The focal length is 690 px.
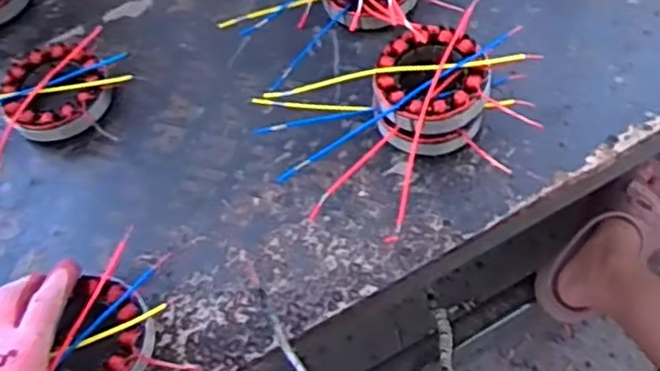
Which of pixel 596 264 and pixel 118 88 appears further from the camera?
pixel 596 264

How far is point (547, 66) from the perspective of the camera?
1.876 ft

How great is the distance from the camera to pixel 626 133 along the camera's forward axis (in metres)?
0.535

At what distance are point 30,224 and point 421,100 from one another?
1.069ft

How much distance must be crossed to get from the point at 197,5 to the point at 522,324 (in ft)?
2.180

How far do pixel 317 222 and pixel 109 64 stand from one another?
0.779 ft

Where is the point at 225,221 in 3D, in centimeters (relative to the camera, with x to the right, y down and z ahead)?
(-8.0, 2.6, 55.5)

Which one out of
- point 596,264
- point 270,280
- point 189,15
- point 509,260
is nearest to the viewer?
point 270,280

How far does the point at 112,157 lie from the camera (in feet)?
1.929

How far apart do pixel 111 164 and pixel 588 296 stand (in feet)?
1.799

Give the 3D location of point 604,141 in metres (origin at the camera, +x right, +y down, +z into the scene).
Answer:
(0.219, -0.035, 0.538)

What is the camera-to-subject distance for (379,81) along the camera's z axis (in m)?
0.516

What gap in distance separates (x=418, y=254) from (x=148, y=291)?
0.655ft

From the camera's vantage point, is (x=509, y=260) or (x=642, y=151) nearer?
(x=642, y=151)

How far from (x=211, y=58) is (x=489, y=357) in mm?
627

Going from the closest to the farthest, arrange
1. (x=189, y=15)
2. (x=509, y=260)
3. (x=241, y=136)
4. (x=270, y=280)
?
(x=270, y=280), (x=241, y=136), (x=189, y=15), (x=509, y=260)

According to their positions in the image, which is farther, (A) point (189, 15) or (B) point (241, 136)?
(A) point (189, 15)

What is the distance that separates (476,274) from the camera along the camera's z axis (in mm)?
1066

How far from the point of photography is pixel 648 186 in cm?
87.3

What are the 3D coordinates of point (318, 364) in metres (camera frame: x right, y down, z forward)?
(-0.014, 0.256, 1.047)

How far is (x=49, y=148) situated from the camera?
1.959 ft

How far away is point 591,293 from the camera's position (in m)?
0.803

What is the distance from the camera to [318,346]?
41.15 inches
